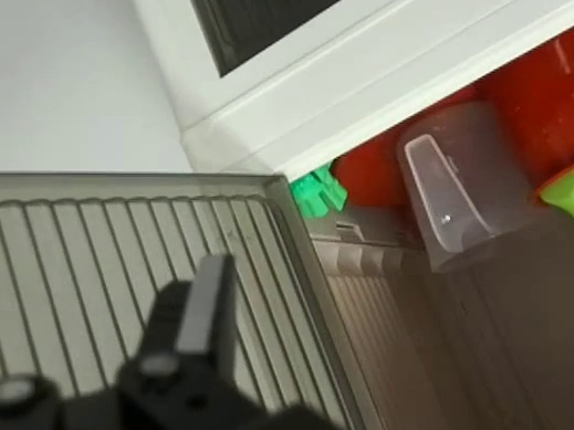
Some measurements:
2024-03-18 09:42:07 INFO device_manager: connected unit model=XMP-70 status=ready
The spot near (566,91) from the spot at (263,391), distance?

Close to 206 mm.

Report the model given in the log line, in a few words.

XMP-70

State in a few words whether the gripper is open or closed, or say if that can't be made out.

Can't tell; it's too blurry

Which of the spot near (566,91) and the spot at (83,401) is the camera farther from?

The spot near (566,91) lies farther out.

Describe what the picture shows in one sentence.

A blurry dark gripper is in front of a ridged grey drying rack or tray, beside a white frame and a grey surface holding a translucent cup, red items and a small bright green object.

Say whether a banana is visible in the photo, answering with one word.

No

